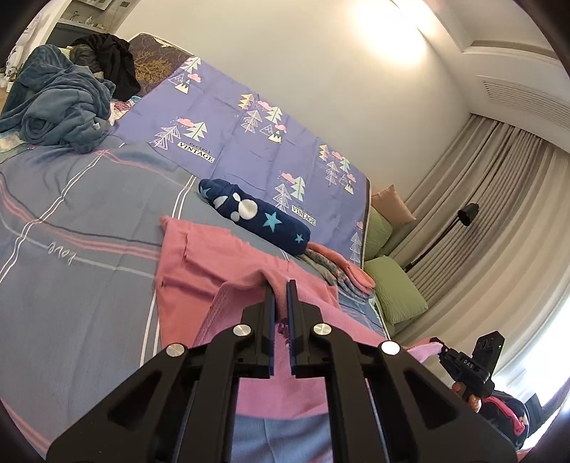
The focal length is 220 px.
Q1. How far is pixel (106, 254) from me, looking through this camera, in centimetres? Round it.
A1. 26 centimetres

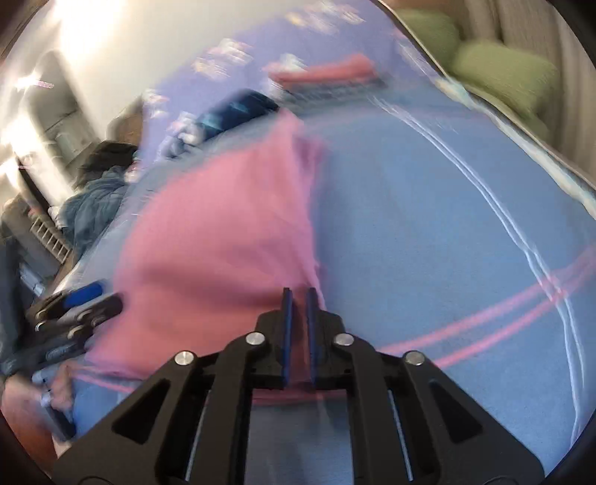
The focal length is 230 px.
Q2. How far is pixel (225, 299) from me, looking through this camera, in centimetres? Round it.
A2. 13 centimetres

